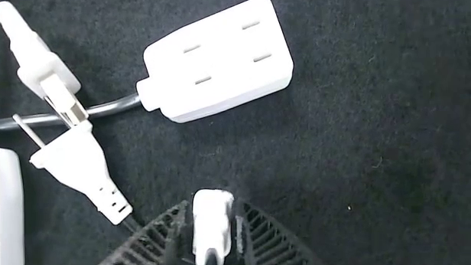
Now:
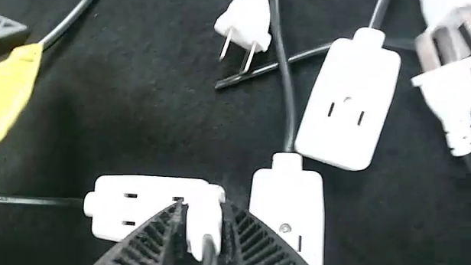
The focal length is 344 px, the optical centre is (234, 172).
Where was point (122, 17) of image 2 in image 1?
out of view
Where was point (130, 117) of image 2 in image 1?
out of view
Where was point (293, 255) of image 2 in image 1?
on the gripper
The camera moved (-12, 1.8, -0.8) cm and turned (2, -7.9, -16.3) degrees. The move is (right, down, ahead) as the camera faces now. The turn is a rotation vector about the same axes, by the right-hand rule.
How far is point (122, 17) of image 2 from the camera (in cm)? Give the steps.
Same point in image 1: out of view, so can't triangulate
Estimated depth: about 19.1 cm
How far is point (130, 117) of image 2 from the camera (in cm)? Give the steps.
Same point in image 1: out of view, so can't triangulate
Estimated depth: about 18.7 cm
